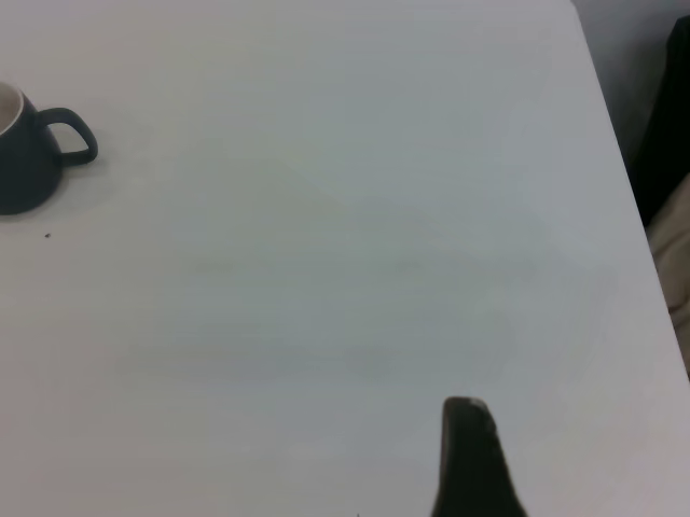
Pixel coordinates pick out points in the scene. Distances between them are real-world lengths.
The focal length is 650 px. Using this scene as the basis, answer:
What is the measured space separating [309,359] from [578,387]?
0.667 ft

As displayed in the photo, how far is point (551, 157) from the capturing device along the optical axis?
609 mm

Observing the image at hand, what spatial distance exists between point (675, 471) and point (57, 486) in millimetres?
430

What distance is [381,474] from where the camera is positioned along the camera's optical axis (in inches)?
18.17

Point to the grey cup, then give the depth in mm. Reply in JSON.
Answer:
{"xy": [27, 151], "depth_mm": 534}

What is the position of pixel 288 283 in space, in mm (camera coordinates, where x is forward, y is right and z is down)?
(539, -42, 16)

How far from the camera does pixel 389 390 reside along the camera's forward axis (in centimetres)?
49.3

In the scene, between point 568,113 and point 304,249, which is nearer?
point 304,249

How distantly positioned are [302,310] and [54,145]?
264mm

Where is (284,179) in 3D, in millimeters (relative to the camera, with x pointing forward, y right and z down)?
(593, -50, -77)

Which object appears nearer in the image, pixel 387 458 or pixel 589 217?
pixel 387 458

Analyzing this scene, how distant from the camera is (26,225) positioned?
0.57m

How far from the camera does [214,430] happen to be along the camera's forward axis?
0.48 m

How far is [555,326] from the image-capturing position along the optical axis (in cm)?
52.1

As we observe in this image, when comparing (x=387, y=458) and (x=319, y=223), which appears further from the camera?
(x=319, y=223)

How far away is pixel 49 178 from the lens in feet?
1.87

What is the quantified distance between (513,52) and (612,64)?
362mm

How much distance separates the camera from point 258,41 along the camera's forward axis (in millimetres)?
684
